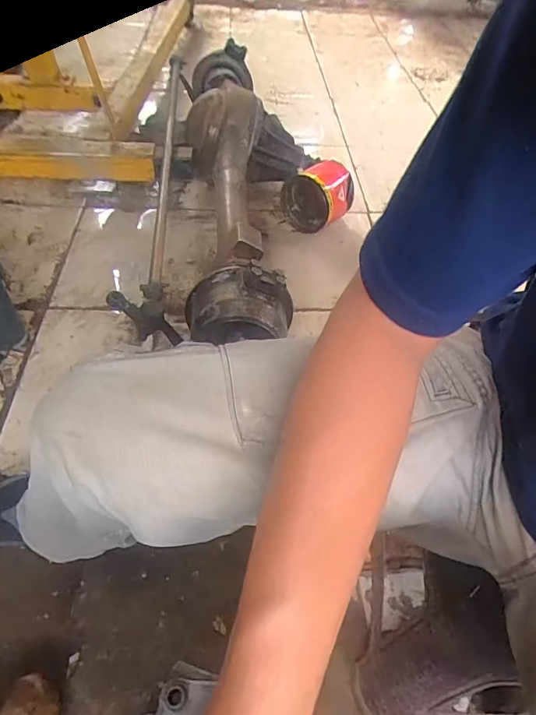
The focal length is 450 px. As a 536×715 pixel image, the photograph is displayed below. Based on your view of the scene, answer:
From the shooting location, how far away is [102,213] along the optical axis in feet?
3.954

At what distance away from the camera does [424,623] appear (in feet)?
1.465

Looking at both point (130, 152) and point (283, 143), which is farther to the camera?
point (283, 143)

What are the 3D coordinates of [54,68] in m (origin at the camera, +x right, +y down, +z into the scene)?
(-0.601, -0.817, 1.276)

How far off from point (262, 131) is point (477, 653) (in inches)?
44.39

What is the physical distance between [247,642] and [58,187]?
123.6 cm

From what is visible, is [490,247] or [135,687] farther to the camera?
[135,687]

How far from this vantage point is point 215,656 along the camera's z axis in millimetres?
604

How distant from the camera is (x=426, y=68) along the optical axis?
1974 millimetres

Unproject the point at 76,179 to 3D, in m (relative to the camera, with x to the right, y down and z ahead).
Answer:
(-0.477, -0.444, 1.128)

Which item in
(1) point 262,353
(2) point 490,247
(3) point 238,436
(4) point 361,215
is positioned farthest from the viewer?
(4) point 361,215

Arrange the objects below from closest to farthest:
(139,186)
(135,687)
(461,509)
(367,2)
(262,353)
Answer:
(262,353), (461,509), (135,687), (139,186), (367,2)

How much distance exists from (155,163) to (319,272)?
1.581ft

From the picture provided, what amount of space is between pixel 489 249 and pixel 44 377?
0.851m

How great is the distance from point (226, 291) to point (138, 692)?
57.7cm

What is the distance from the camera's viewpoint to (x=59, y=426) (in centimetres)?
27.3

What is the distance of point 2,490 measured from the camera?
2.159ft

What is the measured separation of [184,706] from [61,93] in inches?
56.27

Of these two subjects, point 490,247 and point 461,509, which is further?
point 461,509

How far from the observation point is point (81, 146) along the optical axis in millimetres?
1037

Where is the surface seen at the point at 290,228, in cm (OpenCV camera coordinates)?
(6.1, -35.4, 124.0)

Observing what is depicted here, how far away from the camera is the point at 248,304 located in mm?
746

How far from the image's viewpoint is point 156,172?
1.114m
